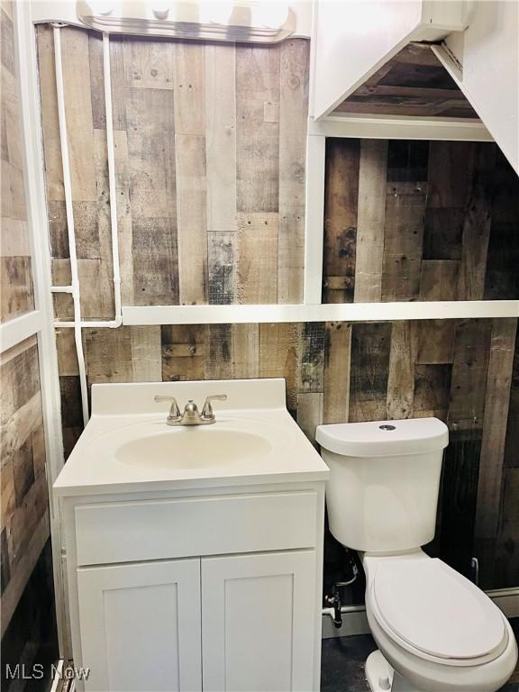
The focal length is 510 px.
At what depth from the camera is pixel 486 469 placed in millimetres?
1959

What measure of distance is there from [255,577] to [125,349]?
81 centimetres

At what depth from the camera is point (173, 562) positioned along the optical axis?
133cm

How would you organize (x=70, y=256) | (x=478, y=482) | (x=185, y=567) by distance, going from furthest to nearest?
1. (x=478, y=482)
2. (x=70, y=256)
3. (x=185, y=567)

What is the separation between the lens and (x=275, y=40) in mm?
1590

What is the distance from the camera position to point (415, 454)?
1.70 metres

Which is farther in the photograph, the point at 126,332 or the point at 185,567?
the point at 126,332

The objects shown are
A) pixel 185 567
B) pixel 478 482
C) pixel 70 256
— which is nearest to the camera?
pixel 185 567

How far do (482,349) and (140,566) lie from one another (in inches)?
53.7

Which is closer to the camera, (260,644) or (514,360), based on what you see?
(260,644)

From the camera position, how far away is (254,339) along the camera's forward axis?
175 centimetres

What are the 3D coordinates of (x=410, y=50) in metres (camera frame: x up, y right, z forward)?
(0.64, 0.33, 1.11)

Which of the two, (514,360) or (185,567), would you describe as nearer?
(185,567)

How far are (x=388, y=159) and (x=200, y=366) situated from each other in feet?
3.05

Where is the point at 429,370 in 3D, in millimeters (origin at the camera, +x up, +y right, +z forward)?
(-90, 615, 1864)

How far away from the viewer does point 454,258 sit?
1.80 metres

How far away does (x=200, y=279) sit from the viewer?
5.55 ft

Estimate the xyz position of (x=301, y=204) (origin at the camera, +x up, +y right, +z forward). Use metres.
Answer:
(0.47, 0.14, 1.70)

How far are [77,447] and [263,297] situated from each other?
0.75 metres

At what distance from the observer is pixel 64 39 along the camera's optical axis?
4.97ft

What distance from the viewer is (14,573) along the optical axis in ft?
4.29

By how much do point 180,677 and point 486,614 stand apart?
0.85m

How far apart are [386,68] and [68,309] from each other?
3.79 feet
